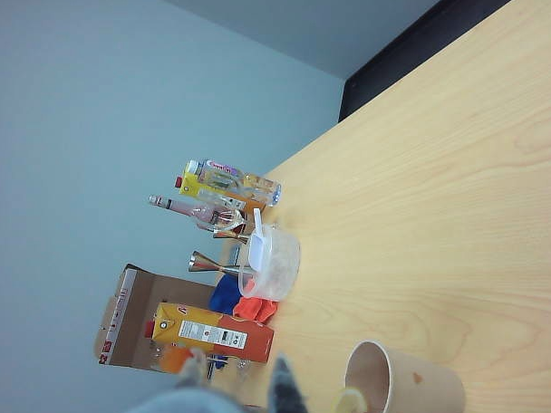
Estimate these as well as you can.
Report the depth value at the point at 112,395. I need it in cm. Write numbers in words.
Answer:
One hundred sixty-nine centimetres.
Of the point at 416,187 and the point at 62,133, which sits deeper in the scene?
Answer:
The point at 62,133.
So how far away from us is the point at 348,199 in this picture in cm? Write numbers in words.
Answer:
Seventy centimetres.
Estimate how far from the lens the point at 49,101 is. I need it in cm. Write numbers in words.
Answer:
One hundred seventy-nine centimetres.
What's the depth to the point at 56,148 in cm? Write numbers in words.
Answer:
One hundred seventy-seven centimetres.
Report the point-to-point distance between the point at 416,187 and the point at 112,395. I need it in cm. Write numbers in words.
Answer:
One hundred sixty-four centimetres.
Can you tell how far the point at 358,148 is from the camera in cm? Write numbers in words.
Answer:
Seventy-two centimetres.
